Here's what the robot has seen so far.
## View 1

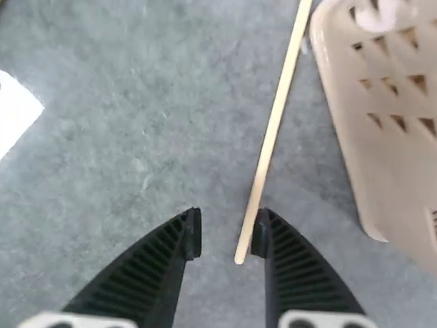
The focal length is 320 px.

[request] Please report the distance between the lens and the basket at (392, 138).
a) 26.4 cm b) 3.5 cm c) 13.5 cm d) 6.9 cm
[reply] c)
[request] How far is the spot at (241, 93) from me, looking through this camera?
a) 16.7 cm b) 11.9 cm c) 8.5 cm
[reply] a)
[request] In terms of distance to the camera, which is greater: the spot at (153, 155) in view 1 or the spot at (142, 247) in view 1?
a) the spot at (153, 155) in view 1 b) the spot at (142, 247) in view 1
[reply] a)
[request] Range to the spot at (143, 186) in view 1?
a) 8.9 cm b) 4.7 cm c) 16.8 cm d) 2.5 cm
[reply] c)
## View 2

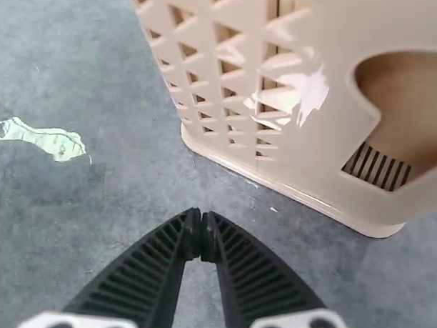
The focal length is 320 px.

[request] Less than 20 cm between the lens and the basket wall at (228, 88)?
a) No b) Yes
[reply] b)
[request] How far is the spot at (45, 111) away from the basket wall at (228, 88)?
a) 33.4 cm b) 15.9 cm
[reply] b)
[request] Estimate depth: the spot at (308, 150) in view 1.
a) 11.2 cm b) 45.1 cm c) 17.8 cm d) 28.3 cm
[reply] c)
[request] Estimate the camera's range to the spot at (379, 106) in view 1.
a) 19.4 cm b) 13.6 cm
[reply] b)
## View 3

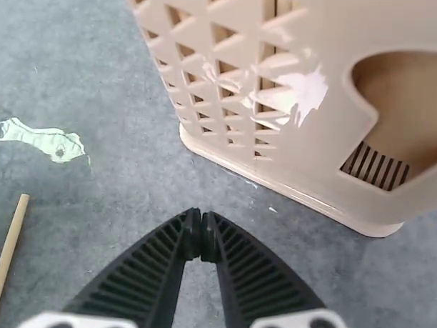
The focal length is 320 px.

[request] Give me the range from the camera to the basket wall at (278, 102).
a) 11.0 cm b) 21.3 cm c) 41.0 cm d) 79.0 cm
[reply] a)
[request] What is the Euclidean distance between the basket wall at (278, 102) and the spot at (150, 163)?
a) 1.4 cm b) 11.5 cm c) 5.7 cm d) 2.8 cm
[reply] b)
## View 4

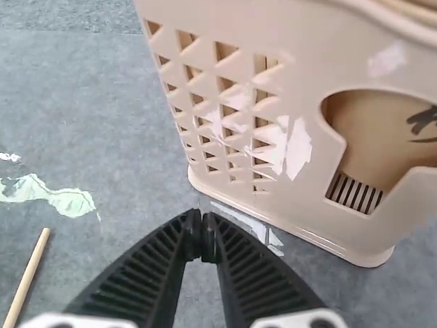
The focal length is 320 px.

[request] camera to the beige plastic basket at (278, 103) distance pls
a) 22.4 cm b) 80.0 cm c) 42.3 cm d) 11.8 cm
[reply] d)
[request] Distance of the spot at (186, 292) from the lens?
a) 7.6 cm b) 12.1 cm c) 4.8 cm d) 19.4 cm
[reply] d)
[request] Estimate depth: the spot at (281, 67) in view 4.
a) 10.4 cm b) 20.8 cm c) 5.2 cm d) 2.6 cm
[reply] a)
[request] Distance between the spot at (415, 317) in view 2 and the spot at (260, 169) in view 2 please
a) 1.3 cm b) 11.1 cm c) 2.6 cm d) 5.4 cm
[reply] b)
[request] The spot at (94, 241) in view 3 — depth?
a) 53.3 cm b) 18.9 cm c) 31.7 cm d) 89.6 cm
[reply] b)
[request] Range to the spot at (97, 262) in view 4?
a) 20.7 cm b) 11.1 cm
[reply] a)
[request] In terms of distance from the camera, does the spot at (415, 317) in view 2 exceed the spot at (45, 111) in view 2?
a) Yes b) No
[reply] b)
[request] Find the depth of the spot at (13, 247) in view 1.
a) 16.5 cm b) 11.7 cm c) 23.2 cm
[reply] a)
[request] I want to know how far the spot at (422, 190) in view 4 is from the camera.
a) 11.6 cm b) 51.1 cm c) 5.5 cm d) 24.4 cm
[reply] a)
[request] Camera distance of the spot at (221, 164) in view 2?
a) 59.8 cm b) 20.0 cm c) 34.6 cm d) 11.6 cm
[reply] b)
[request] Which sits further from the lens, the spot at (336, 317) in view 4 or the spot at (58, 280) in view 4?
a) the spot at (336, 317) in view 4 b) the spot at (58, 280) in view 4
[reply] b)
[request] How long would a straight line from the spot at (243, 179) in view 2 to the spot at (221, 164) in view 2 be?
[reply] 1.7 cm
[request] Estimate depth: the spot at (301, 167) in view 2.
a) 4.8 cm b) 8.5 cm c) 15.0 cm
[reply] c)
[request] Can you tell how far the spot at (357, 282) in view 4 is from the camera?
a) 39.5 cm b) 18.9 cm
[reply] b)
